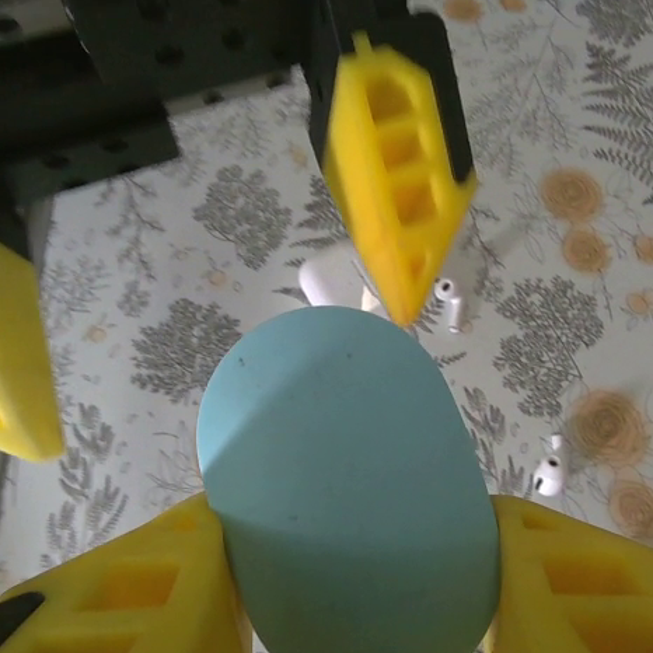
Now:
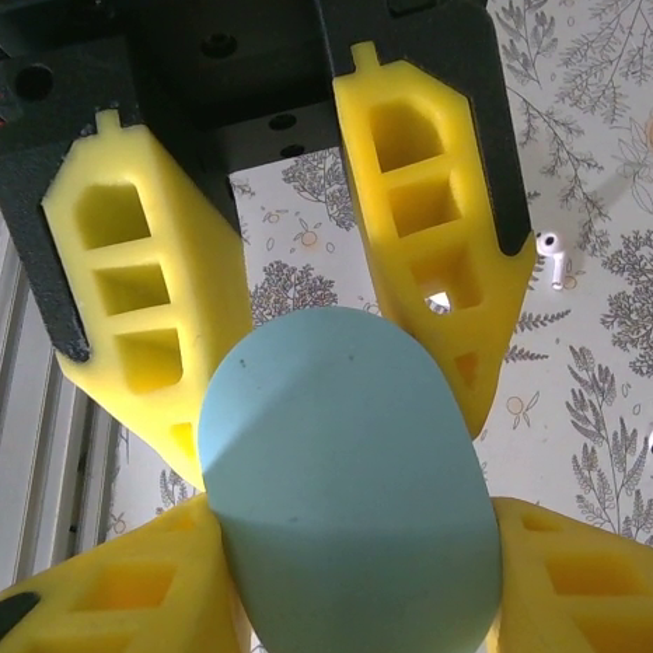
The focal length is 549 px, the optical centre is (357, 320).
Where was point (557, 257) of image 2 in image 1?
[454, 301]
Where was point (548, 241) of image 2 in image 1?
[445, 287]
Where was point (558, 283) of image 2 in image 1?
[454, 327]
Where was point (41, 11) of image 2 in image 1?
moved
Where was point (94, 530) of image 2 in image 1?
out of view
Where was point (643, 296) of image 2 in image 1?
[532, 340]
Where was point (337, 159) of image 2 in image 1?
[248, 199]
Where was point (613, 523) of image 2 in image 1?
hidden
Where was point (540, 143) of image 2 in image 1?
hidden
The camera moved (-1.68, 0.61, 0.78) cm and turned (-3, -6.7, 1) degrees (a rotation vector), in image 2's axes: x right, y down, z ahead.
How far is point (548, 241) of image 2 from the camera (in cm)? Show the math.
Same point in image 1: (445, 287)
Lens distortion: small
Without the rotation = (445, 287) rotated by (3, 6.7, -1) degrees = (512, 255)
Parallax in x = 512 - 548 = -36 px
Pixels from centre = 512 - 357 = 155 px
Depth = (focal length × move right - pixels from centre × move ahead) / parallax = (549 × (-1.68) - 155 × 0.78) / (-36) = (-922.32 - 120.9) / (-36) = -1043.22 / (-36) = 29.0 cm
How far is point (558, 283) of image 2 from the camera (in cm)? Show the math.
Same point in image 1: (454, 327)
Lens distortion: small
Without the rotation = (454, 327) rotated by (3, 6.7, -1) degrees = (522, 296)
Parallax in x = 522 - 558 = -36 px
Pixels from centre = 522 - 357 = 165 px
Depth = (focal length × move right - pixels from centre × move ahead) / parallax = (549 × (-1.68) - 165 × 0.78) / (-36) = (-922.32 - 128.7) / (-36) = -1051.02 / (-36) = 29.2 cm
